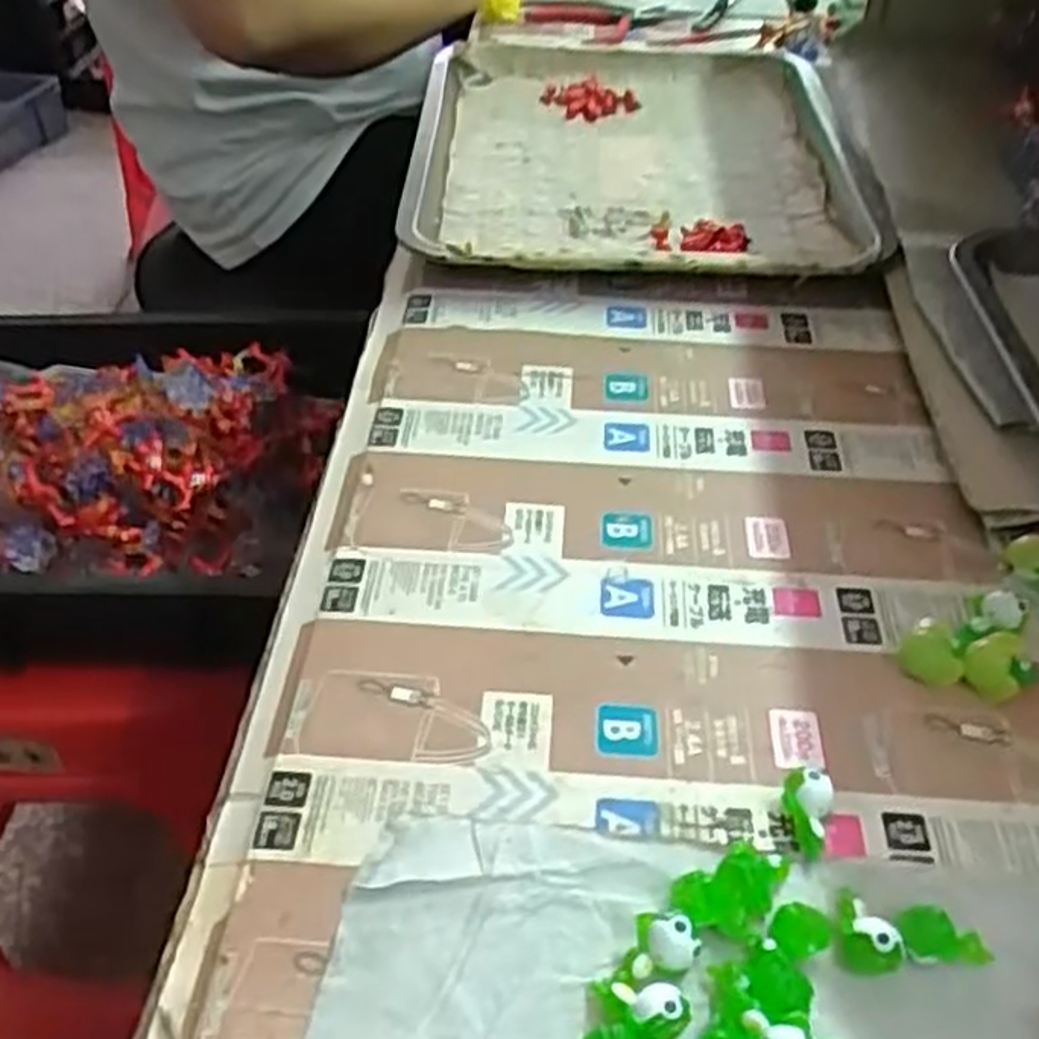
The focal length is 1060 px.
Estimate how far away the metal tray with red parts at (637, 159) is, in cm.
63.8
